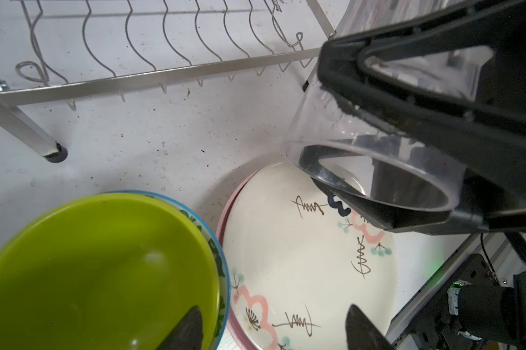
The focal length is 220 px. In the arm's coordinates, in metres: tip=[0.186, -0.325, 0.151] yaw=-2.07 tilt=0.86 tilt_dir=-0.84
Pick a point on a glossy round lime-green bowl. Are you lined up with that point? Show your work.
Glossy round lime-green bowl: pixel (84, 292)
Where the gripper would land if lowered vertically: (227, 294)
Offset right in the picture ≈ -0.094 m
Offset up in the picture ≈ 0.006 m
Picture right, in the arm's axes = (cos(yaw), sin(yaw)) = (cos(-2.07), sin(-2.07)) = (-0.479, -0.878)
Picture up, in the arm's axes = (-sin(yaw), cos(yaw)) = (0.878, -0.479)
Move = offset right × picture right + offset up × picture up = -0.094 × (-0.479, -0.878) + 0.006 × (0.878, -0.479) = (0.050, 0.080) m
Target = tip + move = (0.186, -0.325) + (0.050, 0.080) = (0.236, -0.245) m
Distance to move = √(0.050² + 0.080²) = 0.094 m
Lined up (within 0.02 m)? 0.094 ≥ 0.02, so no
